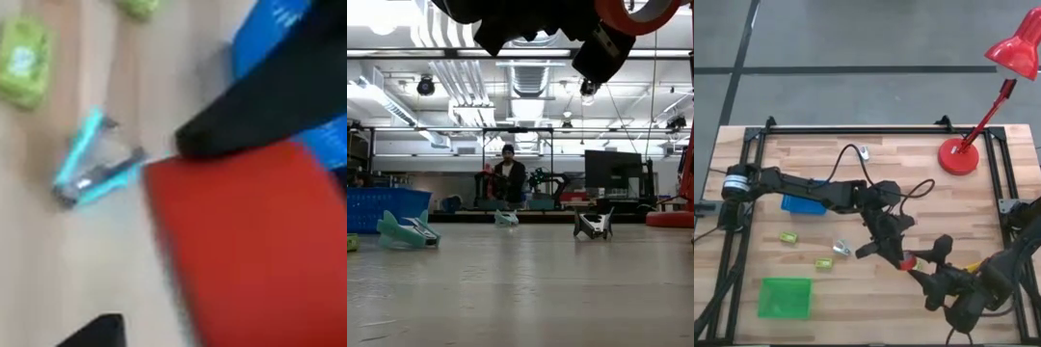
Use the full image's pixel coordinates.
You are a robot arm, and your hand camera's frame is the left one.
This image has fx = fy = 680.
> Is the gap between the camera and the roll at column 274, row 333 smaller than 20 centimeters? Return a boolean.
True
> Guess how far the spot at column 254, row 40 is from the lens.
It's about 52.1 centimeters away.
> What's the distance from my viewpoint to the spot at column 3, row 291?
It's roughly 31.3 centimeters from the lens.
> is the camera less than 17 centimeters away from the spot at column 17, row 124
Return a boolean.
False
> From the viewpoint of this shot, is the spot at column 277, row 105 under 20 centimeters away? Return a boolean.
True
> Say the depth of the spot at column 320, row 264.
I'd say 10.0 centimeters.
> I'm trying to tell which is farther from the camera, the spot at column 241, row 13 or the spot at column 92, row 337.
Farther: the spot at column 241, row 13
